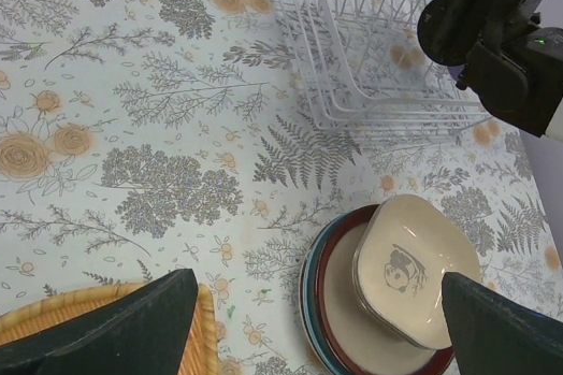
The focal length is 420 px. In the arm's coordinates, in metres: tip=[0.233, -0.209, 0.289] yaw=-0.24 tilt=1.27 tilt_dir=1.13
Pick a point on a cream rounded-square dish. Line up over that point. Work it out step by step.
Cream rounded-square dish: at (412, 245)
Going straight down, the gripper lands at: (153, 335)
Offset right in the image ≈ 0.253 m
Offset up in the image ≈ 0.108 m
Image right, in the arm's axes = (cos(yaw), sin(yaw)) = (cos(-0.24), sin(-0.24)) = (0.971, -0.238)
Image up, in the arm's axes = (-sin(yaw), cos(yaw)) = (0.238, 0.971)
Move = offset right × image right + offset up × image up = 0.253 × (0.971, -0.238) + 0.108 × (0.238, 0.971) = (0.271, 0.045) m
Target = tip + move = (0.233, -0.209) + (0.271, 0.045) = (0.504, -0.164) m
Distance to move = √(0.271² + 0.045²) = 0.275 m
Lined up already (within 0.02 m)? 0.275 ≥ 0.02, so no
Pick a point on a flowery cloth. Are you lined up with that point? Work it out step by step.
Flowery cloth: at (154, 146)
Going straight down, the gripper lands at: (153, 335)
Offset right in the image ≈ -0.023 m
Offset up in the image ≈ 0.175 m
Image right, in the arm's axes = (cos(yaw), sin(yaw)) = (cos(-0.24), sin(-0.24)) = (0.971, -0.238)
Image up, in the arm's axes = (-sin(yaw), cos(yaw)) = (0.238, 0.971)
Move = offset right × image right + offset up × image up = -0.023 × (0.971, -0.238) + 0.175 × (0.238, 0.971) = (0.019, 0.175) m
Target = tip + move = (0.233, -0.209) + (0.019, 0.175) = (0.252, -0.034) m
Distance to move = √(0.019² + 0.175²) = 0.176 m
Lined up (within 0.02 m)? 0.176 ≥ 0.02, so no
